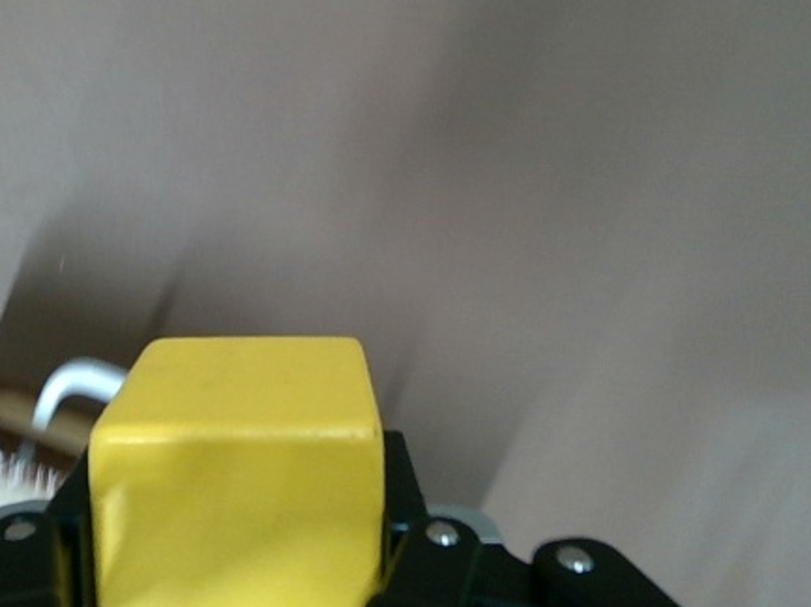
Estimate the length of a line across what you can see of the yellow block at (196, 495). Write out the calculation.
Actual size ≈ 4.8 cm
Edges: (92, 495), (383, 495)
Apparent size = 383 − 92 = 291 px
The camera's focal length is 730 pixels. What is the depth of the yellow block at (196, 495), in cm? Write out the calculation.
Distance from the camera = focal length × actual size / apparent size = 730 × 4.8 / 291 = 12.0 cm
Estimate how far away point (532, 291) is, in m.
0.497
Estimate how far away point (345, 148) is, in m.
0.475
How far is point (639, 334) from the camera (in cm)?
50.8
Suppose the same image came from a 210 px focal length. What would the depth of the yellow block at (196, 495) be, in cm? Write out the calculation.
Distance from the camera = focal length × actual size / apparent size = 210 × 4.8 / 291 = 3.5 cm
